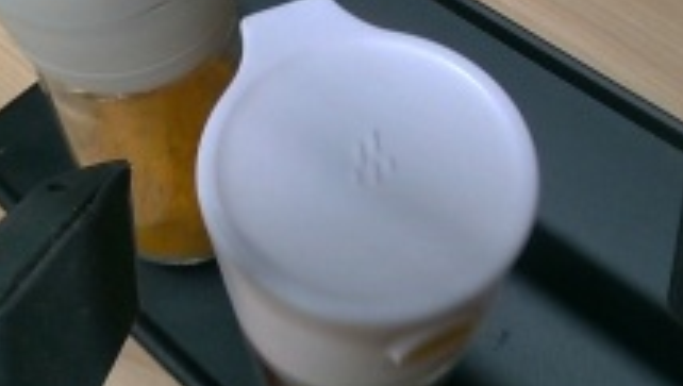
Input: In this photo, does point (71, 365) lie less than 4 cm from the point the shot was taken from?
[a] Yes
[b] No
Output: b
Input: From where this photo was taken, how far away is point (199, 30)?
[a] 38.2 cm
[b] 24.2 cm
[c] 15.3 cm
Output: c
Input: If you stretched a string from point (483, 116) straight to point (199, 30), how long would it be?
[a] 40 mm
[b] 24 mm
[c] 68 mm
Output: c
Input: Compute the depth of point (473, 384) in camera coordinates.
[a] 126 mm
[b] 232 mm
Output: b
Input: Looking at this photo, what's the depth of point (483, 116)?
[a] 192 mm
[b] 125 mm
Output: b
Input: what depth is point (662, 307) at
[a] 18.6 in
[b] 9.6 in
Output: b
